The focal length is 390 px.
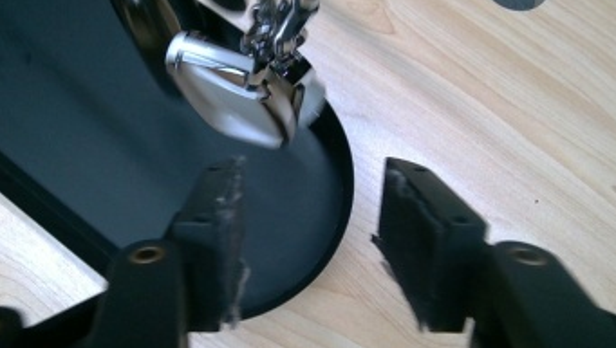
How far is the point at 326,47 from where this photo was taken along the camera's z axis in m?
0.264

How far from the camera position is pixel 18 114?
236mm

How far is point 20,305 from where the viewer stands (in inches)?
8.51

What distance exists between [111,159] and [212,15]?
0.107m

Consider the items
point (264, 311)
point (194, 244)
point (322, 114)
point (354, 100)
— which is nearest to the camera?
point (194, 244)

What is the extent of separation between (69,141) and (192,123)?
0.078 meters

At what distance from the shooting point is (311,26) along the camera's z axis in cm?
26.6

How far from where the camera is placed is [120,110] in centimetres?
24.1

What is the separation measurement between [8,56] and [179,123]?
0.123 m

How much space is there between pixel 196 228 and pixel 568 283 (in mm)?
63

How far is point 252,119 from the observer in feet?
0.528

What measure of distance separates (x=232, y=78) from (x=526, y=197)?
203 mm

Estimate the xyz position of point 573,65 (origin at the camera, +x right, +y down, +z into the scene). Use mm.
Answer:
(179, -73, 277)

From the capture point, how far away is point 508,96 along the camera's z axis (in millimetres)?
268

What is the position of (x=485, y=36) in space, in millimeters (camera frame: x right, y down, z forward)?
(120, -93, 275)

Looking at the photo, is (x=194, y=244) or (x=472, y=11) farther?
(x=472, y=11)

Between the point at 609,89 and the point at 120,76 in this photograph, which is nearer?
the point at 120,76

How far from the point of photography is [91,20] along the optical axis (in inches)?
9.86

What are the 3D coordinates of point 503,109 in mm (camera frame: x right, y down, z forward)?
(127, -43, 266)

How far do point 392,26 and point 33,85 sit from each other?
0.240 meters

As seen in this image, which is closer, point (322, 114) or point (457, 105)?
point (322, 114)

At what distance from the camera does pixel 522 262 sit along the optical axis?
0.230ft

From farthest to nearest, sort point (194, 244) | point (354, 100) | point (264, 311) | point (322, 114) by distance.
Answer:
point (354, 100) → point (322, 114) → point (264, 311) → point (194, 244)
